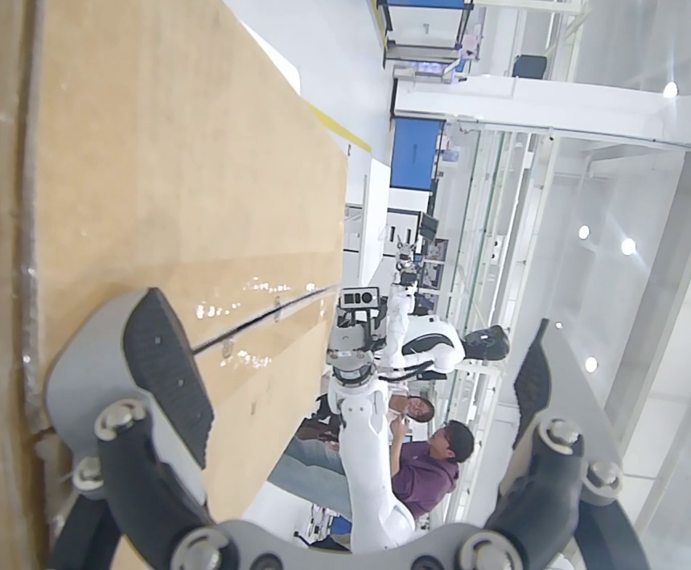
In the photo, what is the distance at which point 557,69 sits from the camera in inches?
199.41

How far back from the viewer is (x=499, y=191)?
20.870ft

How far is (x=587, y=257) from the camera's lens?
5.766m

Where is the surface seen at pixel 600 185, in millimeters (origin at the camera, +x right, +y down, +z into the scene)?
(3721, -1464, 5579)

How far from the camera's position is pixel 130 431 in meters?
0.072

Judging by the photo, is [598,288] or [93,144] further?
[598,288]

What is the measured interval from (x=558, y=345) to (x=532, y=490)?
4.5 cm

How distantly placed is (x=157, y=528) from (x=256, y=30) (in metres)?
2.225

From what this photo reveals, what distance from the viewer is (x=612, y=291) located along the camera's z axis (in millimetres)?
5193

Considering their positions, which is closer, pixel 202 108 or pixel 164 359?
pixel 164 359

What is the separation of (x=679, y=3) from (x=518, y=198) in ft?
9.726

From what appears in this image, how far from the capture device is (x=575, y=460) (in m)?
0.073

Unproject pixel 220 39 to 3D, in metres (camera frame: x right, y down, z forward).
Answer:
(-0.042, -0.081, 0.128)

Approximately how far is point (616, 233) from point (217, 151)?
6.366 metres

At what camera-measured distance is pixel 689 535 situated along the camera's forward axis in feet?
12.427

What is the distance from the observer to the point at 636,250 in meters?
4.861

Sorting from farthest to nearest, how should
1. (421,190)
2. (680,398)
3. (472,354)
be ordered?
(421,190), (680,398), (472,354)

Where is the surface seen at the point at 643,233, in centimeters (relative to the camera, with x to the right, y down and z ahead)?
(376.3, -65.8, 477.1)

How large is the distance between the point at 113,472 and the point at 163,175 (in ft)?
0.247

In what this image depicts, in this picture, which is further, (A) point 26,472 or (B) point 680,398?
(B) point 680,398

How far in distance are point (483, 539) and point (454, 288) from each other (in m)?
7.198

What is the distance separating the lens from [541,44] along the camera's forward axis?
5.174 m

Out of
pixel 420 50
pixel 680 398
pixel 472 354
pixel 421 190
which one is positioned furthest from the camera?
pixel 421 190
